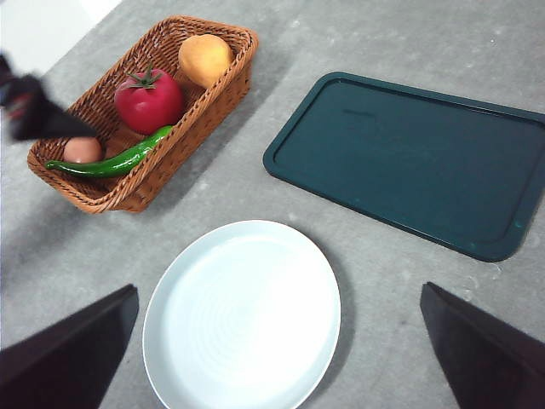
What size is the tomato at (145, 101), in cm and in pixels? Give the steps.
True size ≈ 8.1 cm
Edges: (118, 113), (179, 87)
Apparent size = √((179 − 118)² + (113 − 87)²) = 66 px
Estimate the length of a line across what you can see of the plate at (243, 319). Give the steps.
True size ≈ 18.3 cm
Edges: (146, 314), (340, 314)
Apparent size = 340 − 146 = 194 px
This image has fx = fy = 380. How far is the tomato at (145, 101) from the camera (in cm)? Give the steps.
Depth = focal length × true size ÷ apparent size = 380 × 8.1 ÷ 66 = 46.6 cm
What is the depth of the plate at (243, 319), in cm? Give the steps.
Depth = focal length × true size ÷ apparent size = 380 × 18.3 ÷ 194 = 35.8 cm
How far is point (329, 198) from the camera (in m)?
0.39
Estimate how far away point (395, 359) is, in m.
0.30
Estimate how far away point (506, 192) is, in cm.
33.9
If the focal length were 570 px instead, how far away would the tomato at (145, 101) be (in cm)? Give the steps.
Depth = focal length × true size ÷ apparent size = 570 × 8.1 ÷ 66 = 70.0 cm
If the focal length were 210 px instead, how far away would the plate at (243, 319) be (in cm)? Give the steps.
Depth = focal length × true size ÷ apparent size = 210 × 18.3 ÷ 194 = 19.8 cm
